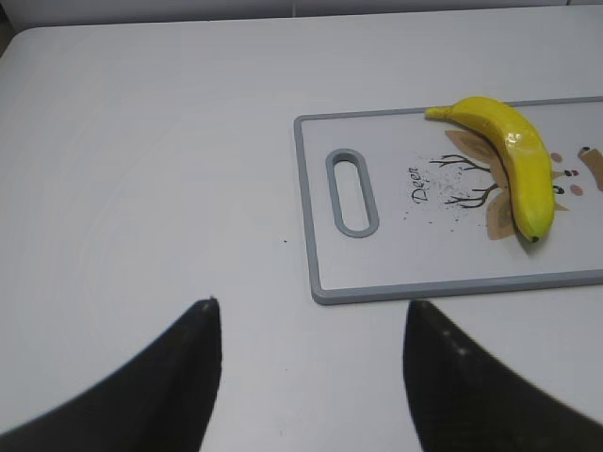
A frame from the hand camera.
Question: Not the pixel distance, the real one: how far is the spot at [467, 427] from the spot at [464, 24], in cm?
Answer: around 65.0 cm

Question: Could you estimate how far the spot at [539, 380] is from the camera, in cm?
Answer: around 33.4 cm

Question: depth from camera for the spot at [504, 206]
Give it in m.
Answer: around 0.424 m

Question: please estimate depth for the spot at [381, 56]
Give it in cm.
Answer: around 58.4 cm

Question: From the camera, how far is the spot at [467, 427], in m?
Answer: around 0.079 m

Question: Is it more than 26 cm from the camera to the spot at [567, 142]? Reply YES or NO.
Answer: YES

